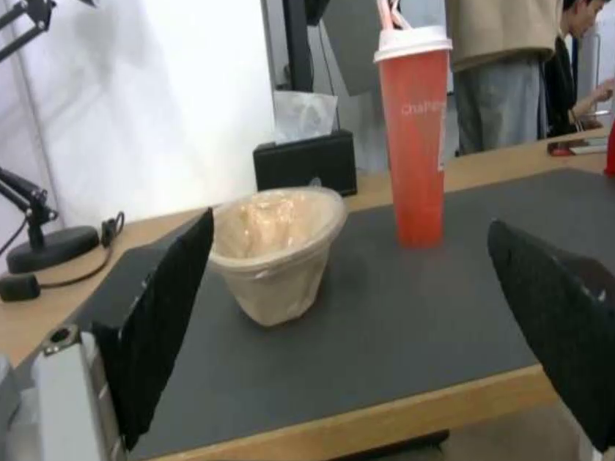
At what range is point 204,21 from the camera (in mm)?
782

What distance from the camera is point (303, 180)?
0.690 meters

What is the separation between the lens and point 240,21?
2.576 ft

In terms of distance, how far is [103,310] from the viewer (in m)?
0.083

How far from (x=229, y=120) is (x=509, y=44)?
89.5cm

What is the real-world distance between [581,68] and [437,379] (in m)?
3.674

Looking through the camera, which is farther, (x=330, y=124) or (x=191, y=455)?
(x=330, y=124)

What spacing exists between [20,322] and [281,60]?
2370mm

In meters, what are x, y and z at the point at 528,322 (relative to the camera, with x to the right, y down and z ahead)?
(0.065, 0.020, 0.102)

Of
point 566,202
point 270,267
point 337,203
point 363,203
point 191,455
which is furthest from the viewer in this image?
point 363,203

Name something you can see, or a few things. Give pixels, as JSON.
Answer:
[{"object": "beige pulp bowl", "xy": [278, 248]}]

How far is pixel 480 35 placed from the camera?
3.705 feet

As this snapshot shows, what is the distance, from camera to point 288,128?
71.5cm

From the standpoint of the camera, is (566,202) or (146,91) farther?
(146,91)

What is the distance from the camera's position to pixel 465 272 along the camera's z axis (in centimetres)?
36.2

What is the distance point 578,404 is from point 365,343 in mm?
216

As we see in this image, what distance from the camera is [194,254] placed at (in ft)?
0.374

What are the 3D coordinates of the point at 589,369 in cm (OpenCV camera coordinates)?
(6.6, 2.4, 8.0)
